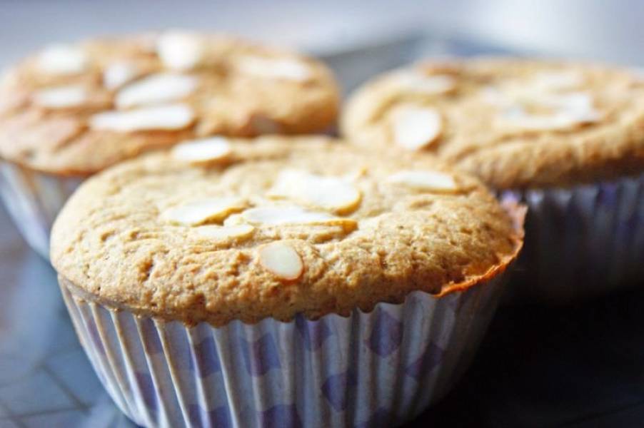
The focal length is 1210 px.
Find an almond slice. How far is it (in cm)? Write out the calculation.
Position in the image: (295, 217)
Edges: (242, 212), (356, 222)
Size in the image = sqrt((356 - 242)^2 + (222 - 212)^2) = 114 px
Real size ≈ 1.8 cm
Distance from the camera = focal length * real size / size in the image = 1210 * 1.8 / 114 = 19.1 cm
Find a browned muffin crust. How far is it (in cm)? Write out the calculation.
Position in the image: (280, 233)
Edges: (51, 240), (519, 222)
Size in the image = sqrt((519 - 51)^2 + (240 - 222)^2) = 468 px
Real size ≈ 7.1 cm
Distance from the camera = focal length * real size / size in the image = 1210 * 7.1 / 468 = 18.4 cm
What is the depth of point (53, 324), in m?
0.219
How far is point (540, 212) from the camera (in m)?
0.214
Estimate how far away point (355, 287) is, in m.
0.170
